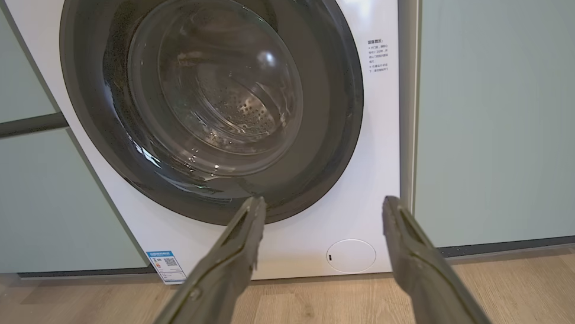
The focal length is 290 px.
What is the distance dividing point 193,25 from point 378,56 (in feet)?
0.98

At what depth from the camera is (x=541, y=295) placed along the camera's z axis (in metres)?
0.56

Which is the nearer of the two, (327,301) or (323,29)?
(323,29)

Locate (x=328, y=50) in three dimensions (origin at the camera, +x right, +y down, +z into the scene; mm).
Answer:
(59, -164, 424)

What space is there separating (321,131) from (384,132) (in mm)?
114

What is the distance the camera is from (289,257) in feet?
2.24

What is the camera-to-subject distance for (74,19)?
45.2 centimetres

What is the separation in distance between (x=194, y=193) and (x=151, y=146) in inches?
4.65

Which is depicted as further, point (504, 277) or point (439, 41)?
point (504, 277)

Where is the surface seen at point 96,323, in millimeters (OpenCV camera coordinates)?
(-481, 405, 777)

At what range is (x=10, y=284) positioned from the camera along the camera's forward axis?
99.2cm

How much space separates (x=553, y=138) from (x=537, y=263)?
0.33 meters

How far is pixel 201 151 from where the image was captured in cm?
58.9

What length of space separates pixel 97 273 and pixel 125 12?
0.70 meters

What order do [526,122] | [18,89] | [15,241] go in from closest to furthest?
[526,122]
[18,89]
[15,241]

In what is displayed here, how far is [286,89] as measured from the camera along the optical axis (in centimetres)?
49.4

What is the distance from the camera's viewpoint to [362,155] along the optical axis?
52.8 centimetres

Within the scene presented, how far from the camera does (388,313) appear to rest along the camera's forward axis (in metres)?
0.61

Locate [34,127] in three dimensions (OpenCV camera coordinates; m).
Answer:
(-0.494, -0.069, 0.606)

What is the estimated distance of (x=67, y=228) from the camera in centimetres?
75.0

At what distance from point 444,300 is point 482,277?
744 mm

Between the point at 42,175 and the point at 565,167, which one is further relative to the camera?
the point at 42,175

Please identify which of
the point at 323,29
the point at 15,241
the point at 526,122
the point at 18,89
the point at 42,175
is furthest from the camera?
the point at 15,241
